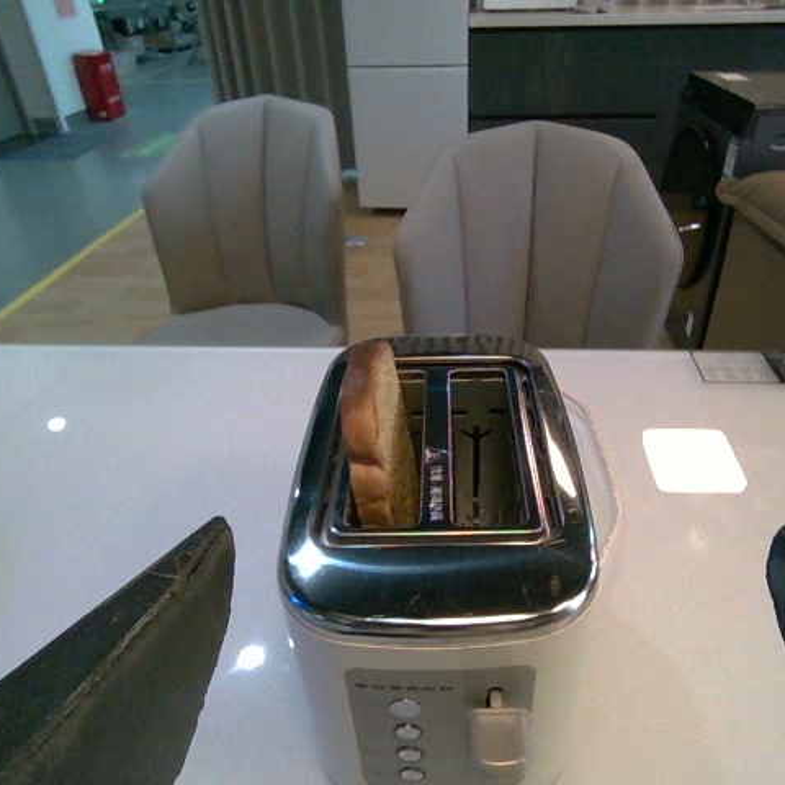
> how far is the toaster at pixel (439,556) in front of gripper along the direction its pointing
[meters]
0.14
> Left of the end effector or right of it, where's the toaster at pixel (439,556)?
left
